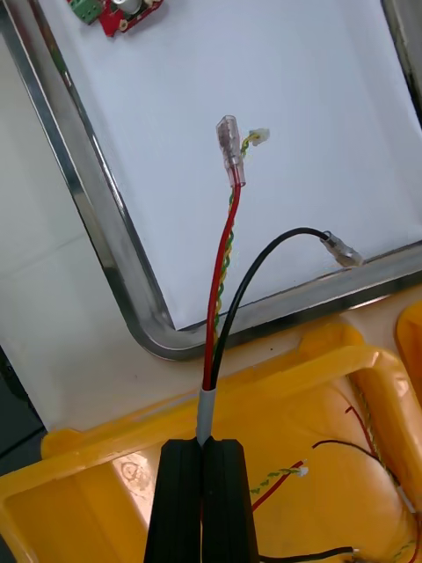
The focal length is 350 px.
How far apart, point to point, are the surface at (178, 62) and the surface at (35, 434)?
Approximately 0.335 m.
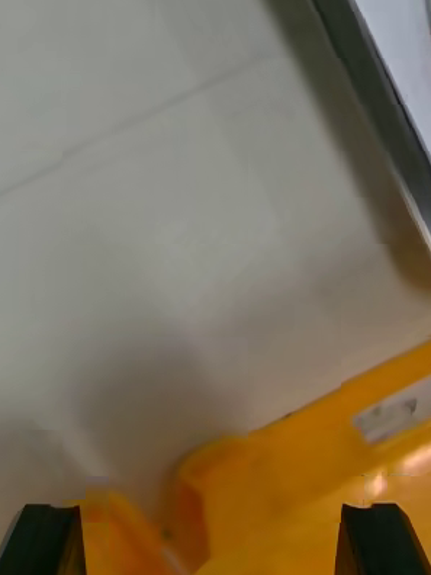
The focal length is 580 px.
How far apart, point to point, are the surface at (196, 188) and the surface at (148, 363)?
Approximately 0.081 m.
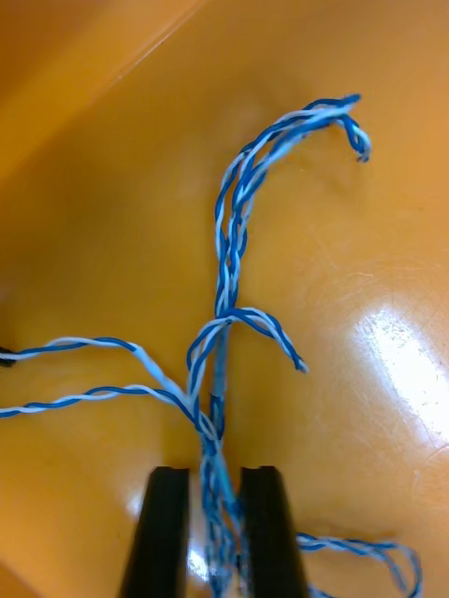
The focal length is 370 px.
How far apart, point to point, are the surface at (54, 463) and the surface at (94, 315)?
Approximately 0.050 m.
